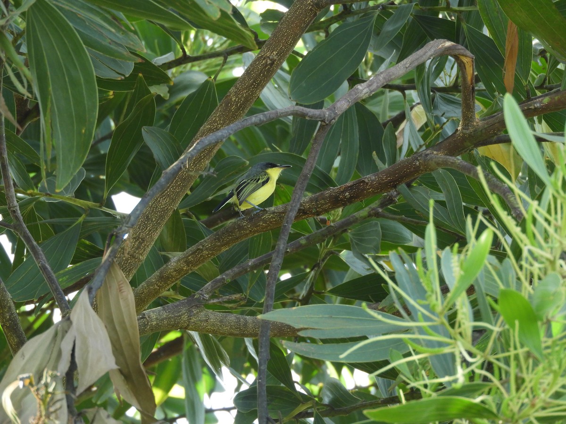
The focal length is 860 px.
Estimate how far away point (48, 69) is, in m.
1.00
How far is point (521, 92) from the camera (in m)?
1.36
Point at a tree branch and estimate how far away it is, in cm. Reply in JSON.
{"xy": [322, 116], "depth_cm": 102.6}
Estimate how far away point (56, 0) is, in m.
1.04
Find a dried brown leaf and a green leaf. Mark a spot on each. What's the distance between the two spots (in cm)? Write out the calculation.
Dried brown leaf: pixel (124, 342), depth ≈ 85.0 cm
Green leaf: pixel (336, 320), depth ≈ 88.3 cm
Difference in the image plane ≈ 21.2 cm
Depth difference = 88.3 − 85.0 = 3.3 cm
Straight-line distance = √(difference in the image plane² + depth difference²) = √(21.2² + 3.3²) = 21.5 cm
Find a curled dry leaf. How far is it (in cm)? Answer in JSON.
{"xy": [87, 345], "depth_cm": 79.5}
